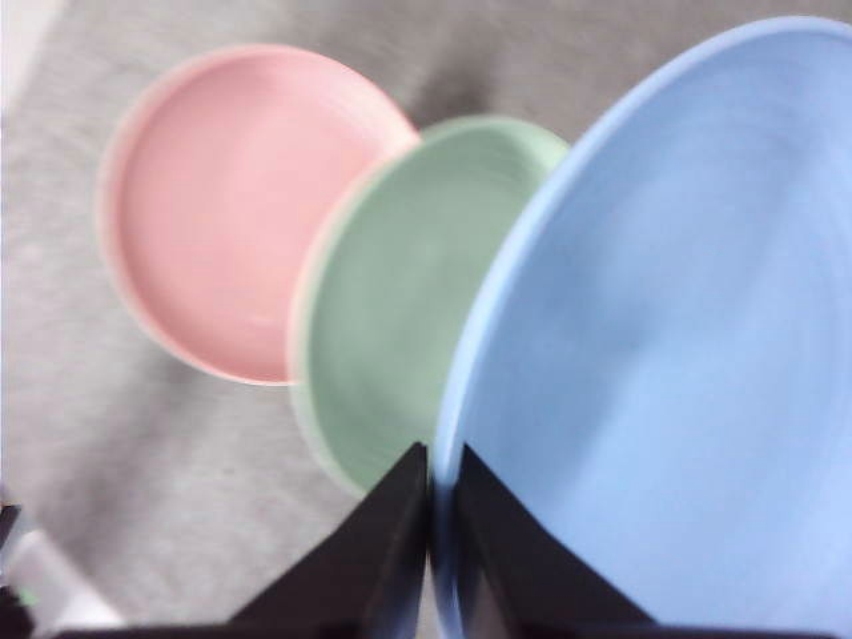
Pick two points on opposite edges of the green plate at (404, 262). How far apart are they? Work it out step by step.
Physical span ≈ 17.0 cm
Edge pixels: (321, 460), (481, 116)
Apparent span = sqrt((481 - 321)^2 + (460 - 116)^2) = 379 px
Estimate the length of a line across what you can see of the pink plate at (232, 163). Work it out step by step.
Physical span ≈ 18.4 cm
Edge pixels: (158, 341), (311, 53)
Apparent span = sqrt((311 - 158)^2 + (341 - 53)^2) = 326 px
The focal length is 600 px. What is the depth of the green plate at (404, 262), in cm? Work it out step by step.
Depth = focal length * physical span / apparent span = 600 * 17.0 / 379 = 26.9 cm
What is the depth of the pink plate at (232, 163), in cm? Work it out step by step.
Depth = focal length * physical span / apparent span = 600 * 18.4 / 326 = 33.9 cm
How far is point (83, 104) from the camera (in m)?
0.610
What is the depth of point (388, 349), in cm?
29.7
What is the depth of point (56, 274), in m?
0.582
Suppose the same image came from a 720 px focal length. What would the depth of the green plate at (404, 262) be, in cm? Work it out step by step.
Depth = focal length * physical span / apparent span = 720 * 17.0 / 379 = 32.3 cm
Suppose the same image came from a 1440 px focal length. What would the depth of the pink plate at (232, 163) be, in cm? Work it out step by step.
Depth = focal length * physical span / apparent span = 1440 * 18.4 / 326 = 81.3 cm
